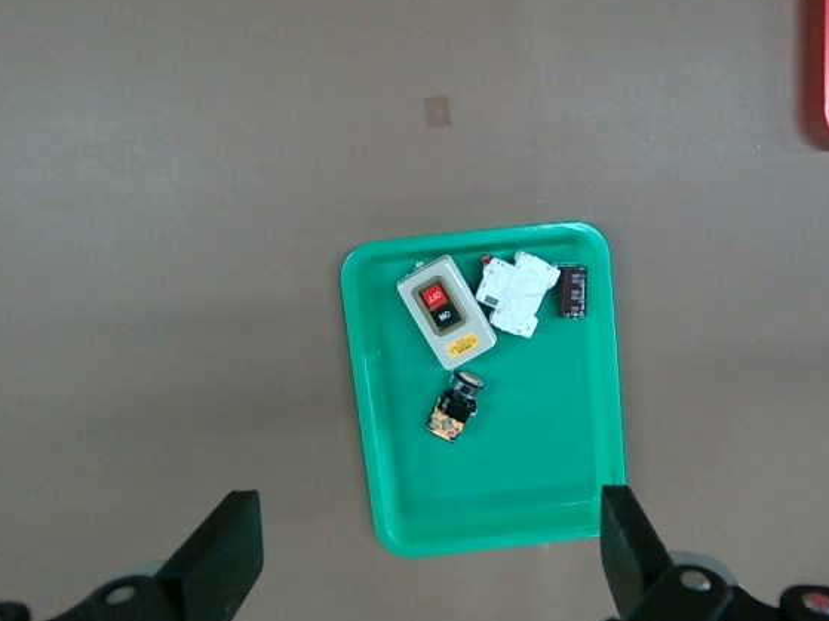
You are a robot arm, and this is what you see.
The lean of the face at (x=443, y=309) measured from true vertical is 85 degrees.
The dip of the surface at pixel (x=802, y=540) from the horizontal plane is 0 degrees.
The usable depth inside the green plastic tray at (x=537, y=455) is 2.3 cm.
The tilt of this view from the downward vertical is 11 degrees.
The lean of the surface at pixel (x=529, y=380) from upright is 90 degrees.
